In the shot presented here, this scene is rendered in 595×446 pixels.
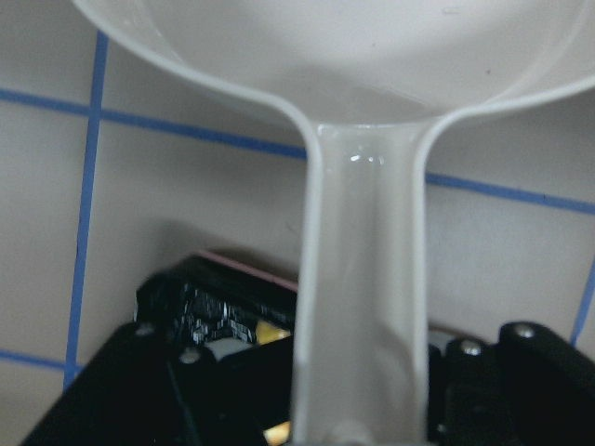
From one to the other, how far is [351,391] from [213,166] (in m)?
0.30

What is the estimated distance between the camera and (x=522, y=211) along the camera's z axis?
401mm

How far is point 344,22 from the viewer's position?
0.21 meters

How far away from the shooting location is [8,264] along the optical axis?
0.41 meters

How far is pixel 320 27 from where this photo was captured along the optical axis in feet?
0.69

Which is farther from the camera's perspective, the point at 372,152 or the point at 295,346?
the point at 372,152

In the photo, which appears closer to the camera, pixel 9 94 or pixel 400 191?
pixel 400 191

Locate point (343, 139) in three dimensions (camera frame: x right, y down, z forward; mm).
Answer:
(12, -26, 141)

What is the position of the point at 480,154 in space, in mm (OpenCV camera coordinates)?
(158, -60, 393)

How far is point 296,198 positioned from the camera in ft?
1.30

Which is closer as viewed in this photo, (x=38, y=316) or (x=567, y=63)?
(x=567, y=63)

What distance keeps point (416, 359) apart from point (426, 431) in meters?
0.02

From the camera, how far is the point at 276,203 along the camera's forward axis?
0.40 m

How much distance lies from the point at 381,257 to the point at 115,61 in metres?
0.35

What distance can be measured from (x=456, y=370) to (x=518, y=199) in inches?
13.57

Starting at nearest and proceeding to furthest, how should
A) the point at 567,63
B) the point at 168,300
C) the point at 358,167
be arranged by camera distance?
1. the point at 358,167
2. the point at 567,63
3. the point at 168,300

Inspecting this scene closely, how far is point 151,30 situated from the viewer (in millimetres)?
187

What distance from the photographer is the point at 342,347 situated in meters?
0.12

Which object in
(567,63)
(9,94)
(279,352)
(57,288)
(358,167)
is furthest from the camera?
(57,288)

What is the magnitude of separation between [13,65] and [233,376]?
0.40 meters

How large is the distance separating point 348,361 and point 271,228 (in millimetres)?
283

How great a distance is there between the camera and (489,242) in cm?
40.5

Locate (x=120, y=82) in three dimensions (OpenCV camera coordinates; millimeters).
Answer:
(-162, -122, 381)
